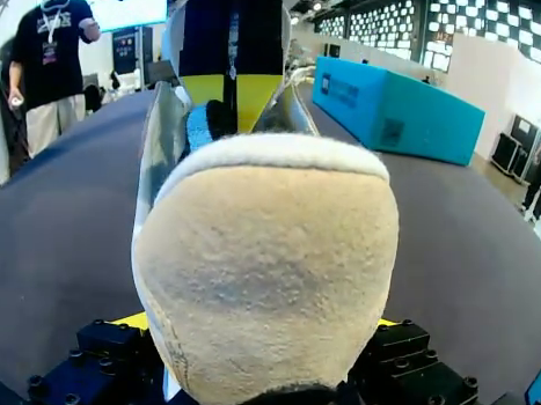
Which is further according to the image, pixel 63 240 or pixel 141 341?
pixel 63 240

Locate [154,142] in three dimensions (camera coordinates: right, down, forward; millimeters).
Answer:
(-53, -28, 101)

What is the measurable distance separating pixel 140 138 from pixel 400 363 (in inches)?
16.86

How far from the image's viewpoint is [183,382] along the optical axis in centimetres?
4.7

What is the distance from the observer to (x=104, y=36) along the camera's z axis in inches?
102.63

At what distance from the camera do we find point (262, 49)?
91 millimetres

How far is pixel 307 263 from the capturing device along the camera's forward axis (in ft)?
0.150

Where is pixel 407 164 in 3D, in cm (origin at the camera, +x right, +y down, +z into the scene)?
(22.9, -6.6, 36.0)

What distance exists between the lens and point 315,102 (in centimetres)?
63.2

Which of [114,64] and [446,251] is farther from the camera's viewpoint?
[114,64]

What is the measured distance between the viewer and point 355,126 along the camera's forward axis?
1.397ft

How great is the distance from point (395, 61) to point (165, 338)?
748.8 centimetres

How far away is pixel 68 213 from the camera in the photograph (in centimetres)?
19.1

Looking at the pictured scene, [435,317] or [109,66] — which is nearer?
[435,317]

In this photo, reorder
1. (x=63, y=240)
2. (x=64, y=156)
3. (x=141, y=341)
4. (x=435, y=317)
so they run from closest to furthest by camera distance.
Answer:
1. (x=141, y=341)
2. (x=435, y=317)
3. (x=63, y=240)
4. (x=64, y=156)

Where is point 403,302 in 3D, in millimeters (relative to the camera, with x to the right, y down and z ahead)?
(99, 71, 149)

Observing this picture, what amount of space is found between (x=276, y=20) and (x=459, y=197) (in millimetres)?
363

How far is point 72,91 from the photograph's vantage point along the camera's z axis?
923mm

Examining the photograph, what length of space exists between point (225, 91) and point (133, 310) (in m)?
0.137

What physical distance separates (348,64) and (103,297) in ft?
1.741

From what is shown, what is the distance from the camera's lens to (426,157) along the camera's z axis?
1.330ft

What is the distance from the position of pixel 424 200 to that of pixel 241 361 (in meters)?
0.307

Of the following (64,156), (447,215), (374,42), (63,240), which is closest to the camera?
(63,240)
